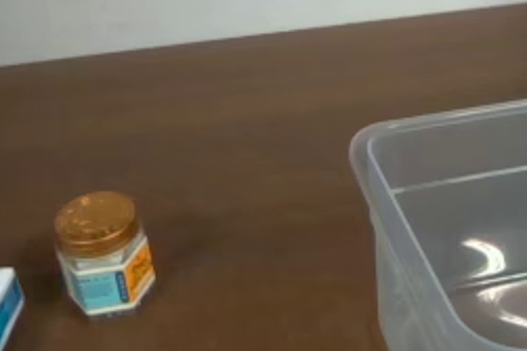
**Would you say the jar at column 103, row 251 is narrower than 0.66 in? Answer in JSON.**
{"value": false}

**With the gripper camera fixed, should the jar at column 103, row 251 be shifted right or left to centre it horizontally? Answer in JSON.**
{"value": "right"}

